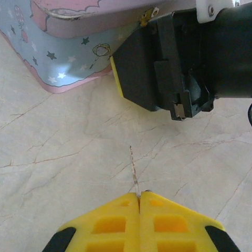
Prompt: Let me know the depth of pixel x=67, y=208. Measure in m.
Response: ~0.14 m

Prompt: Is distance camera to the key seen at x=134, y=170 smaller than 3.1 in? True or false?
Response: false

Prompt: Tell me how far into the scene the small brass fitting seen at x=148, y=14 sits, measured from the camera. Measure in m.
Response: ~0.14 m

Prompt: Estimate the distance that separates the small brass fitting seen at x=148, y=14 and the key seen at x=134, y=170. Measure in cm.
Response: ~11 cm

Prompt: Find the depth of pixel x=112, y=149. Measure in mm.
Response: ~169 mm

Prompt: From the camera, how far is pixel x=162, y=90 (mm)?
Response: ~132 mm

